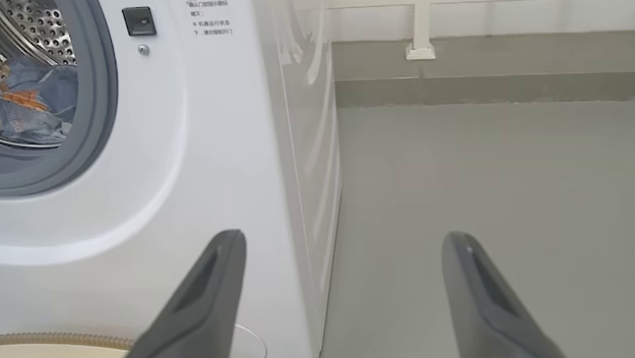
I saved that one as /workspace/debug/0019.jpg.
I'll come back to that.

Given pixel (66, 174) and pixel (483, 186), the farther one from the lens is pixel (483, 186).
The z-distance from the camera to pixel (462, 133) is 113 centimeters.
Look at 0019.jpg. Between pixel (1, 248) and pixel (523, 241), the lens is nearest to pixel (1, 248).
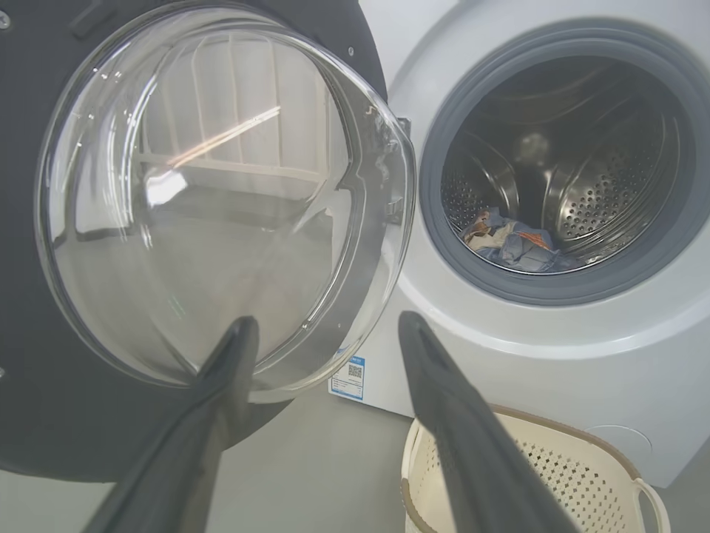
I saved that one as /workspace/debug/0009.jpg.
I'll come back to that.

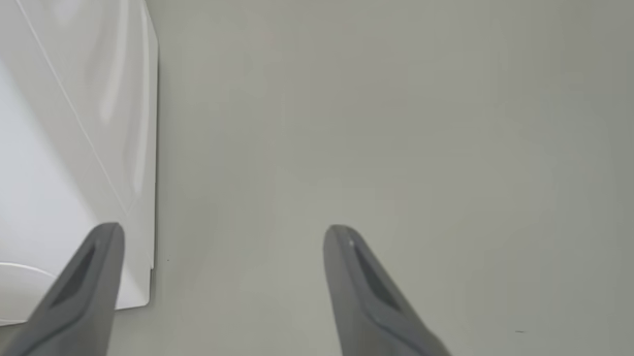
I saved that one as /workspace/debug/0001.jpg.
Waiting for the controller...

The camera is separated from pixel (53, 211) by 32 centimeters.
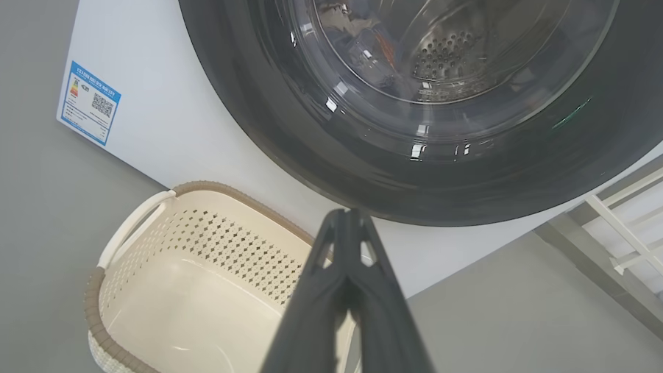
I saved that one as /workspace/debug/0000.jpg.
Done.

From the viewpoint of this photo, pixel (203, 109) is 45 centimeters away.
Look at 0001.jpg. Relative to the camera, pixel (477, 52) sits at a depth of 71 centimeters.
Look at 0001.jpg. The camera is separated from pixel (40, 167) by 29 centimeters.
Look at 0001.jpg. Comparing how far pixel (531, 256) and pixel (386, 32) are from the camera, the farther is pixel (386, 32).
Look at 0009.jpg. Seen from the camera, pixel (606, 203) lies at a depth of 76 centimeters.
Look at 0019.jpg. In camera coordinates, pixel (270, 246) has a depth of 49 centimeters.
